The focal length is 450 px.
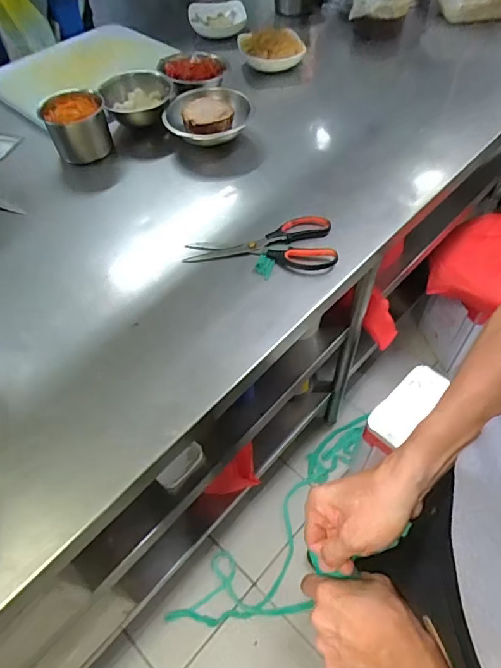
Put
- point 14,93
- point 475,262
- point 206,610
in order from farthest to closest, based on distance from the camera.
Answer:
point 475,262 → point 206,610 → point 14,93

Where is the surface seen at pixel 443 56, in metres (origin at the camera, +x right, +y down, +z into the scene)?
(0.557, -0.800, 1.284)

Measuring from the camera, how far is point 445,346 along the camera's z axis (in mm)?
1462

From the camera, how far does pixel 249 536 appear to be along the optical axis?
4.048 feet

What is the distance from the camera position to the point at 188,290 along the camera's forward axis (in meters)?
0.682

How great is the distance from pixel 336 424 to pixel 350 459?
11.6 cm

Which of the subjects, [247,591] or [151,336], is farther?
[247,591]

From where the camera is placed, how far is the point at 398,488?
378 millimetres

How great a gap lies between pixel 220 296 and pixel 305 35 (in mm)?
1031

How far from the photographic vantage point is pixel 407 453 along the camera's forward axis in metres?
0.387

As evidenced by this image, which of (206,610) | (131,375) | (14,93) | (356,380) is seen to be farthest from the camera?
(356,380)

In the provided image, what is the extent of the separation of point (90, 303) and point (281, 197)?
1.243ft

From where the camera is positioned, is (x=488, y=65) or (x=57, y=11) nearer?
(x=488, y=65)

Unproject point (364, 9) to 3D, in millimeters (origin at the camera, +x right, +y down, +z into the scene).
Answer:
(278, -794, 1090)

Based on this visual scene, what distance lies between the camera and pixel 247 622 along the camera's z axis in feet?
3.695

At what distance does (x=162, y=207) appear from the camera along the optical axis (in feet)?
2.573

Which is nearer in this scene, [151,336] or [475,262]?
[151,336]

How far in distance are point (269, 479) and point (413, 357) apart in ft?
2.087

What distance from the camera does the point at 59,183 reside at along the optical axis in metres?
0.857

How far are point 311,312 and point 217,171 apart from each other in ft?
1.333

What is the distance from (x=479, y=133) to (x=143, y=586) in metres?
1.585

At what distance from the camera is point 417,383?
110.0 centimetres

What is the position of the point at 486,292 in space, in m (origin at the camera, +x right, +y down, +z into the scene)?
(0.651, -0.114, 1.227)
